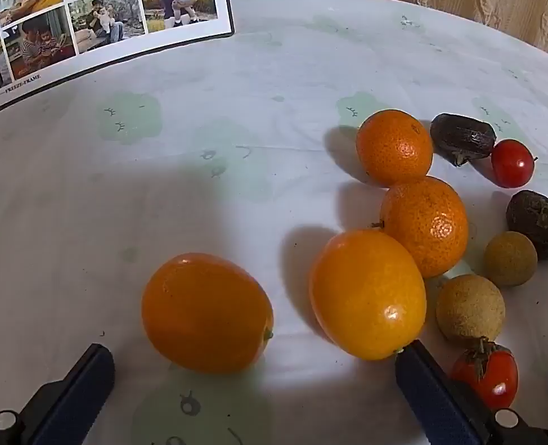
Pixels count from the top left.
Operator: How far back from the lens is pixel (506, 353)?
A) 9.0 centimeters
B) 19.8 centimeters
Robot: A
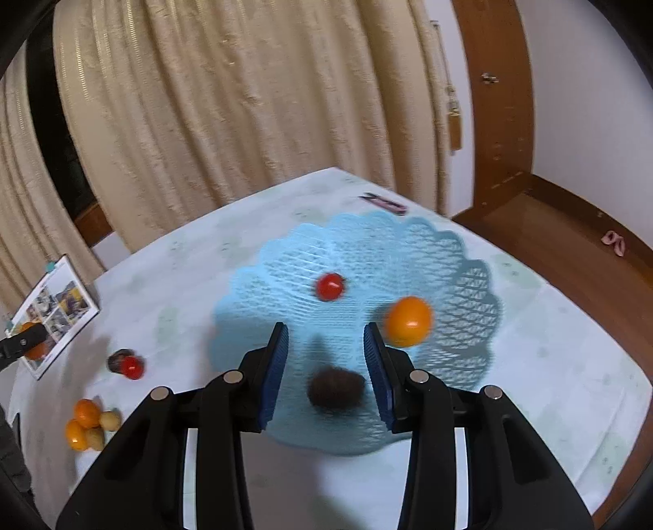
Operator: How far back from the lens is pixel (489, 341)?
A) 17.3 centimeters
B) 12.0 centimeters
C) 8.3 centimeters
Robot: B
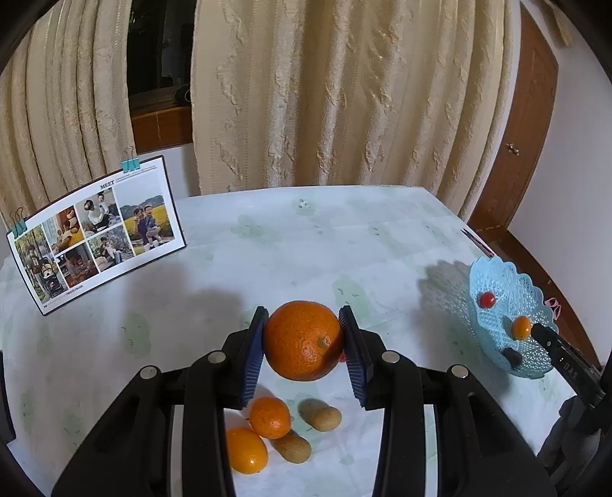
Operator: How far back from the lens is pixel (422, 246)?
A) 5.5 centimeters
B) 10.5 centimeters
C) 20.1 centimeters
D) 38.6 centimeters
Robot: D
